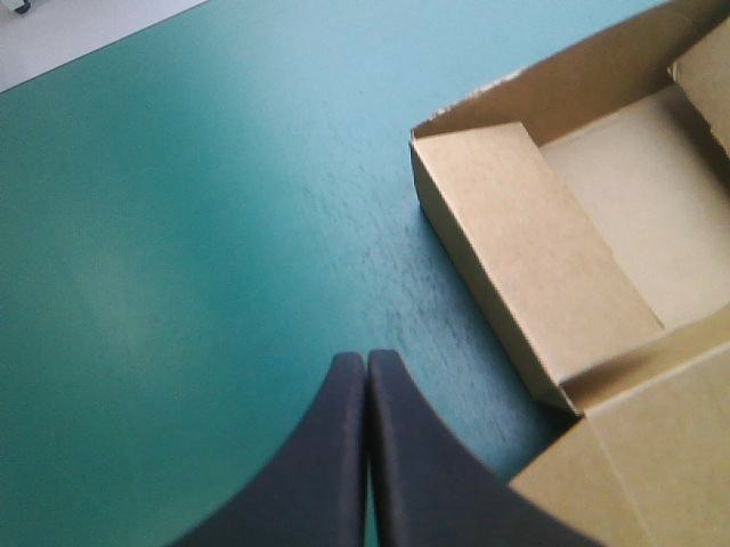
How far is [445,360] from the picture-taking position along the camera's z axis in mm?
415

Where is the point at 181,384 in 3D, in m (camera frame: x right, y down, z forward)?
(-0.137, 0.107, 0.435)

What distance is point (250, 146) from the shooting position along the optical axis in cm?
50.4

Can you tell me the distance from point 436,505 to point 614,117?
46.3 centimetres

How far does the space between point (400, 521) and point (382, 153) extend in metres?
0.436

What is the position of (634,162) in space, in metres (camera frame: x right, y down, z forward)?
(0.215, -0.065, 0.447)

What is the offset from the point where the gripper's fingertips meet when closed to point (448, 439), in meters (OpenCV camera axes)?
(0.011, -0.003, -0.038)

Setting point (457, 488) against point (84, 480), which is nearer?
point (457, 488)

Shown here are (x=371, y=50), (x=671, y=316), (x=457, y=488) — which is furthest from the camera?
(x=371, y=50)

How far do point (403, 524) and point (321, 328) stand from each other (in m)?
0.378

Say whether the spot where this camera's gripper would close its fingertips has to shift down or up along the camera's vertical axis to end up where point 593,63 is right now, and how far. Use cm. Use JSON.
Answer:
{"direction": "up", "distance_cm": 15.3}

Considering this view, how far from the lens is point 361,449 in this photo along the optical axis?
0.087 metres

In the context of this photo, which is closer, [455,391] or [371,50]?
[455,391]

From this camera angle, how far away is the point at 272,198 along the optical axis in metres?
0.482

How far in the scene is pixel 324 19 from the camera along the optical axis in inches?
21.36

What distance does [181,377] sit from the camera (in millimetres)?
437

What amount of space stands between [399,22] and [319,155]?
0.154 m

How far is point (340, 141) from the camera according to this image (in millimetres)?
493

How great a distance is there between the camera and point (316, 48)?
0.532 meters

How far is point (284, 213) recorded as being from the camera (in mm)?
475

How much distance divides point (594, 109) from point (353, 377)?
1.328 ft

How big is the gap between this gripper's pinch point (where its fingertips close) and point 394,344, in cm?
30.9

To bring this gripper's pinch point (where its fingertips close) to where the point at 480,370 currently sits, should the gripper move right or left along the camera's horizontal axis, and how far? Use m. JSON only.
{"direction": "right", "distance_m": 0.086}

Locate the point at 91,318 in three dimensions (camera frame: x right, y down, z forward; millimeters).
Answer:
(-219, 60, 464)

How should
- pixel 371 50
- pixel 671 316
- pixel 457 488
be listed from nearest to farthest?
pixel 457 488, pixel 671 316, pixel 371 50

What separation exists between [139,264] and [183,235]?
4.3 centimetres
